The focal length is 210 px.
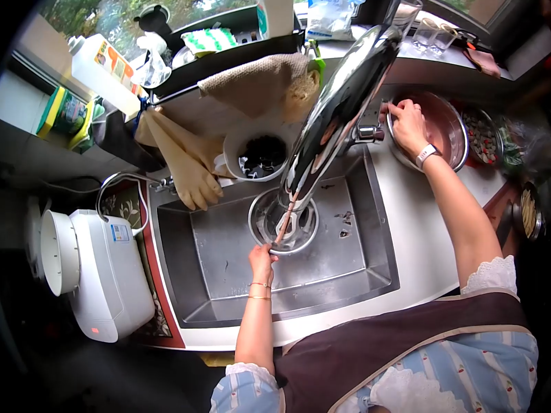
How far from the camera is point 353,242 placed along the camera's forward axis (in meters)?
0.70

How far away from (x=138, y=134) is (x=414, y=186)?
71.1 cm

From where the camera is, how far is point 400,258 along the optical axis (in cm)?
47.3

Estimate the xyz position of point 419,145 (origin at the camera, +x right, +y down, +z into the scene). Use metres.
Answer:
(0.268, -0.116, 0.320)

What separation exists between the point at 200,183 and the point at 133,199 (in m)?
0.28

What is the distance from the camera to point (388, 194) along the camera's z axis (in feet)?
1.64

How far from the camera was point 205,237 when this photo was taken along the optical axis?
2.511 feet

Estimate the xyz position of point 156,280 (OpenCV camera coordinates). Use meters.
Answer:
(-0.368, 0.222, 0.545)

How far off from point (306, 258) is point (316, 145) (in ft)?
2.05

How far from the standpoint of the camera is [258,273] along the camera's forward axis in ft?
1.65

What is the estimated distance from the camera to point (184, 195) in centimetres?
49.9

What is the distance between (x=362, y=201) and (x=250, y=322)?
0.55 m

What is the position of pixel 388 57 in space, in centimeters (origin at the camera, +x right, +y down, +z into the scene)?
(7.1, -9.9, 9.9)

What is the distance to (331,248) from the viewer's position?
0.71 meters

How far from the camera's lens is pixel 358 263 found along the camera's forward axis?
68.4cm

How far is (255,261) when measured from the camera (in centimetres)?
52.7

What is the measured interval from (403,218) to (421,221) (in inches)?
2.41

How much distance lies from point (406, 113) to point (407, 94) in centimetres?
16.0
